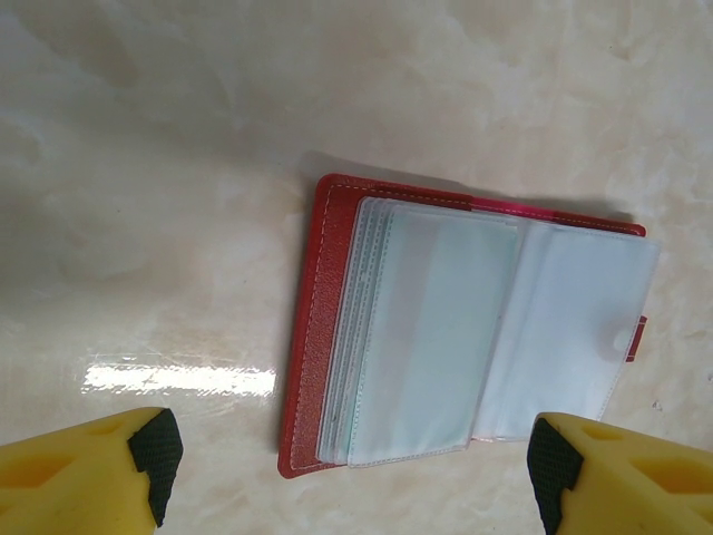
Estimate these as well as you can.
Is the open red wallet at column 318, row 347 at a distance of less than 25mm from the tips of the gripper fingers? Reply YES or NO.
NO
